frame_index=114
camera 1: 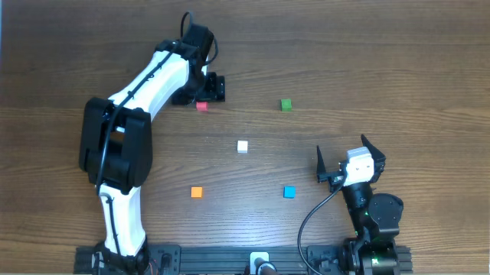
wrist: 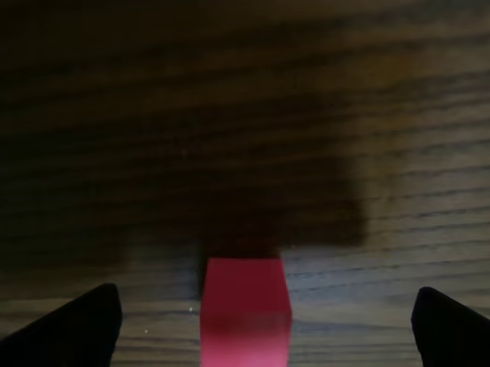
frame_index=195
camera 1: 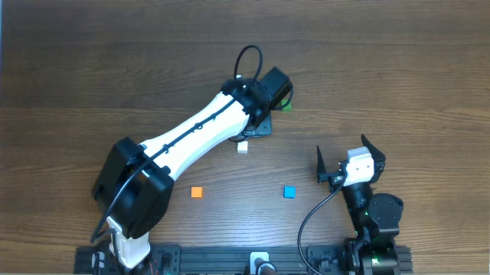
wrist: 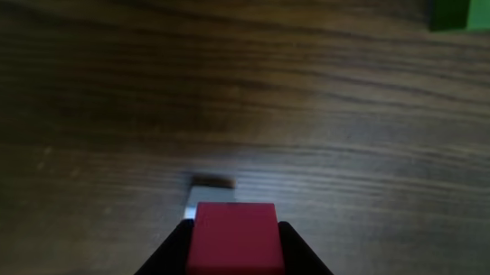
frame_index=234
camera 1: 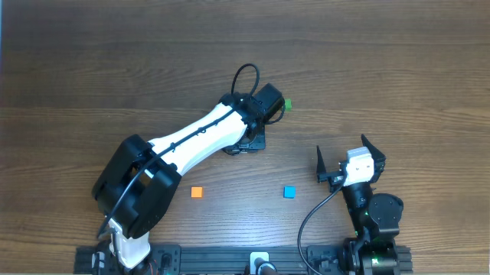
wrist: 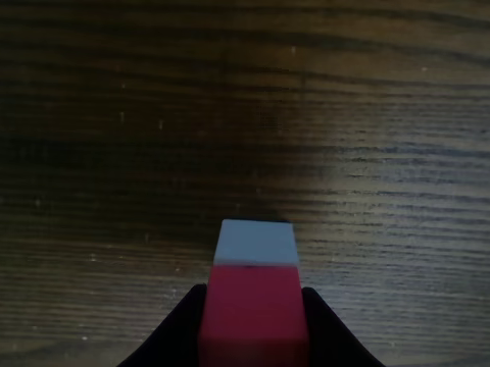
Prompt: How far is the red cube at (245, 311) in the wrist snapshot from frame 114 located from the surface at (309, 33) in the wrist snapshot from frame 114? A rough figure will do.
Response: 8 cm.

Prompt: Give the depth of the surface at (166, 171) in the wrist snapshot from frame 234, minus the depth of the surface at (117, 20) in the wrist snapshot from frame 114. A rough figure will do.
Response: 3 cm.

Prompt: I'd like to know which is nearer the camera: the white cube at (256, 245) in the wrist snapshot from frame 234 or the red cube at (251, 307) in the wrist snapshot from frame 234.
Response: The red cube.

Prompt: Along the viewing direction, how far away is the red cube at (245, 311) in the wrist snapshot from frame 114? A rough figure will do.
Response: 9 cm.

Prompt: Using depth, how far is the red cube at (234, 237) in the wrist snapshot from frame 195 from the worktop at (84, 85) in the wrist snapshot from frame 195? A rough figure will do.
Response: 13 cm.

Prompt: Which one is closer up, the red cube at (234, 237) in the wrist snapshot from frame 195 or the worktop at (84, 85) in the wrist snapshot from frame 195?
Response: The red cube.

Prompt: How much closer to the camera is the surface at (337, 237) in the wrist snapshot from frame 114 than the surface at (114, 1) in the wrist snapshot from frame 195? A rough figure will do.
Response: 3 cm.

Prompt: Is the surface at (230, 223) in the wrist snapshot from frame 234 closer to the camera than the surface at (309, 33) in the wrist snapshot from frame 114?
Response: No.

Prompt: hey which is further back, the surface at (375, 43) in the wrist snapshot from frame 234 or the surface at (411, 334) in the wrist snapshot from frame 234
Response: The surface at (411, 334) in the wrist snapshot from frame 234.

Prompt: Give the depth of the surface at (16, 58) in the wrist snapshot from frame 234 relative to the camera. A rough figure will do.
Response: 11 cm.

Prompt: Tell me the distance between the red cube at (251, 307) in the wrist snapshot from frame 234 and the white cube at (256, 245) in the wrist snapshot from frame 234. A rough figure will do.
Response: 3 cm.

